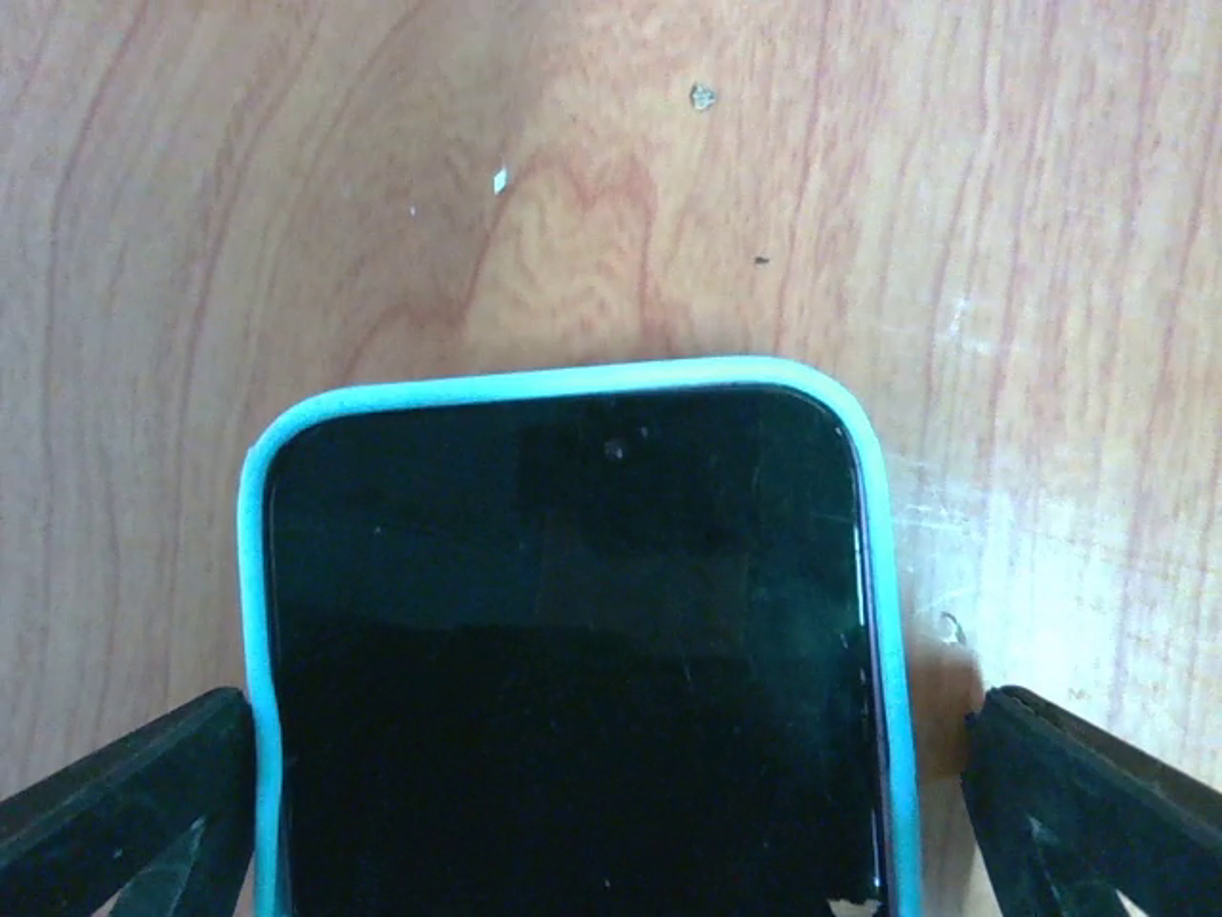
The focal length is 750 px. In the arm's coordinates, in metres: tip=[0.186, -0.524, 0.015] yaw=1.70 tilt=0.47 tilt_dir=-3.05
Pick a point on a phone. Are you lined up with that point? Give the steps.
Phone: at (573, 650)
Spot straight below the gripper: (615, 734)
Error right in the picture ≈ -0.006 m
Error up in the picture ≈ 0.012 m
Picture right, in the arm's axes = (cos(yaw), sin(yaw)) = (cos(1.70), sin(1.70)) = (-0.129, 0.992)
Picture up, in the arm's axes = (-sin(yaw), cos(yaw)) = (-0.992, -0.129)
Move = error right × picture right + error up × picture up = -0.006 × (-0.129, 0.992) + 0.012 × (-0.992, -0.129) = (-0.011, -0.007) m
New position = tip + move = (0.186, -0.524) + (-0.011, -0.007) = (0.175, -0.531) m
Length of the move = √((-0.011)² + (-0.007)²) = 0.013 m
Lined up (within 0.02 m)? 0.013 < 0.02, so yes
